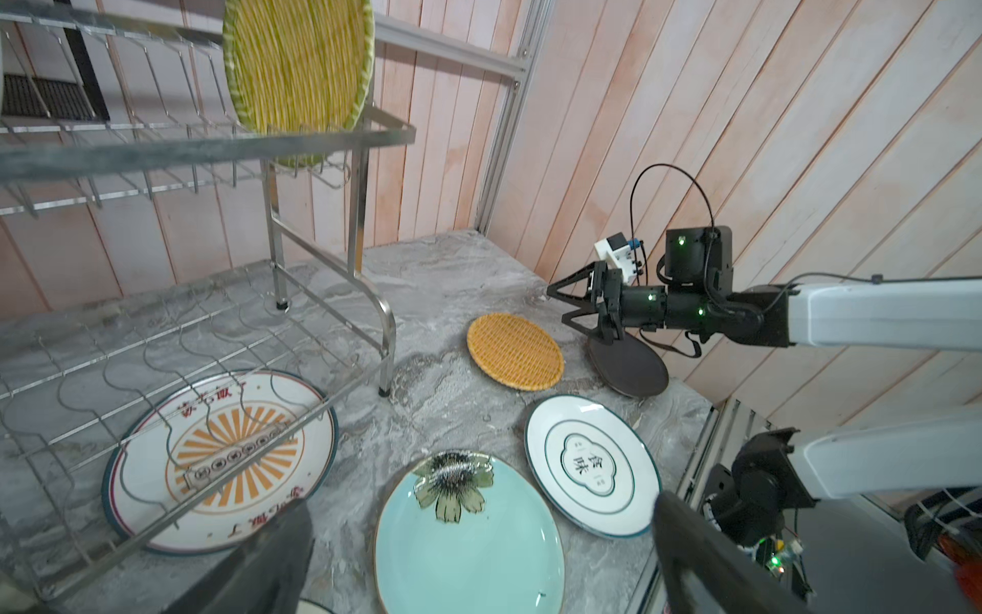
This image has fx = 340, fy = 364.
In which lateral direction, left or right, does the woven yellow-green plate at x=298, y=45 sit relative to the gripper? Answer: Left, as far as I can tell.
In the wrist camera, up or down from the end effector centerline, how far is the woven yellow-green plate at x=298, y=45? No need to be exact. Answer: Looks like 0.15 m up.
If the hand keeps moving straight where it points, how far until the fingertips are level with the woven yellow-green plate at x=298, y=45? No need to be exact. Answer: Roughly 0.31 m.
